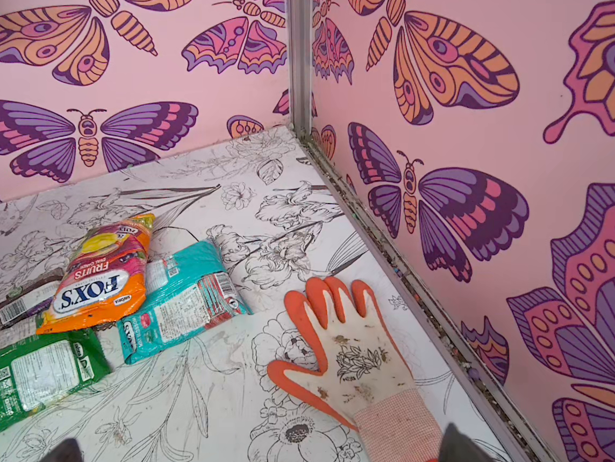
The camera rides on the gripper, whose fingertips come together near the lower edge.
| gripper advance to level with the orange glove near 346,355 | 0.229 meters |
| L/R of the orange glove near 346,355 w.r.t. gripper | right |
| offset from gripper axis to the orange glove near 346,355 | 0.092 meters right and 0.172 meters down |
